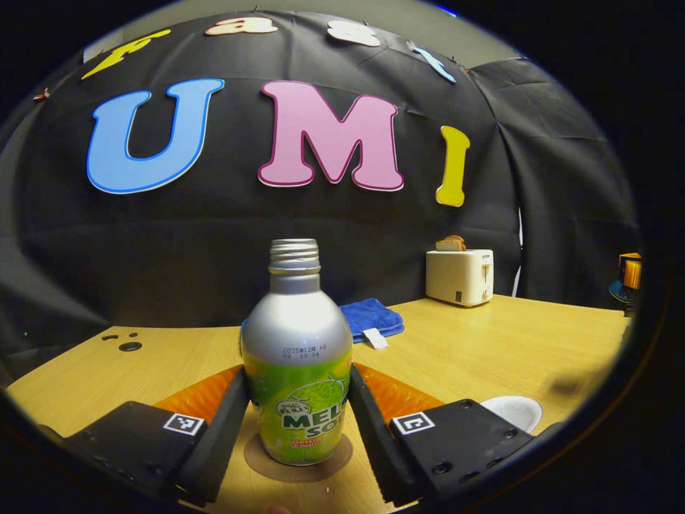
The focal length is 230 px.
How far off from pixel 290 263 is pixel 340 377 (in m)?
0.069

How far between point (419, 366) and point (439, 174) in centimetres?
56.4

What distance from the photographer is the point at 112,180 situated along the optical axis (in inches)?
9.38

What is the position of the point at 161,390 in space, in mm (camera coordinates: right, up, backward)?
(-211, -191, -167)

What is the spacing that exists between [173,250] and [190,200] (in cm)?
11.2

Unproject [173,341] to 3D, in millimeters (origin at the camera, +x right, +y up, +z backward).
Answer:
(-301, -180, -307)

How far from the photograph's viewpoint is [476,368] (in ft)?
0.803

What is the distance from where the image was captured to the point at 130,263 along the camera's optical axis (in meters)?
0.294

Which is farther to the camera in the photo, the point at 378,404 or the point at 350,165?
the point at 350,165

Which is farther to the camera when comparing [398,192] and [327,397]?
[398,192]

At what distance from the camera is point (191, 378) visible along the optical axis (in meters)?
0.214

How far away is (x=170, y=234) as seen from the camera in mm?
324

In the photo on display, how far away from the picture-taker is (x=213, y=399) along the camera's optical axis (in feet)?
0.244

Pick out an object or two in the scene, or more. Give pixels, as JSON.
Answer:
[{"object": "water bottle", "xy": [297, 357]}, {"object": "round brown coaster", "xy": [303, 473]}]

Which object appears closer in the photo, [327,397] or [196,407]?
[196,407]

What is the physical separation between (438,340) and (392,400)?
0.323 meters

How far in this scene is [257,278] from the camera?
0.418m

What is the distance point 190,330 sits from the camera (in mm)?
366
